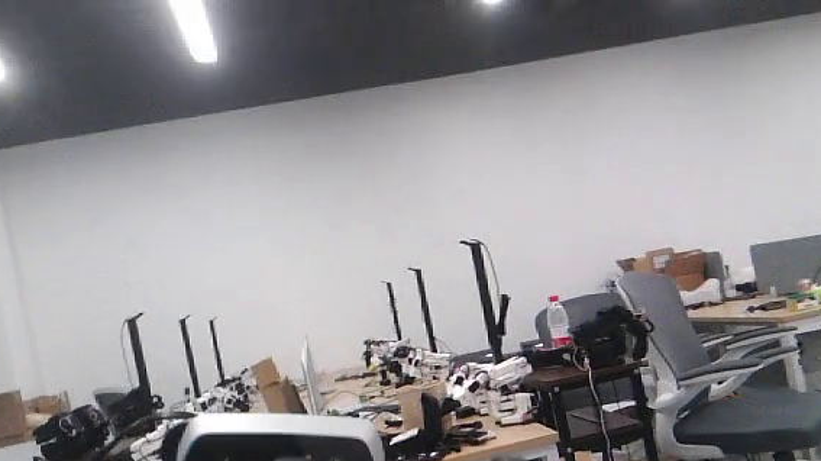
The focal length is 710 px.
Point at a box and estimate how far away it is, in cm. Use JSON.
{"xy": [3, 409], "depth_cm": 459.7}
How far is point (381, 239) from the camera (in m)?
5.05
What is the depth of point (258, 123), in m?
5.09
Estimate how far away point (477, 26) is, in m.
5.07
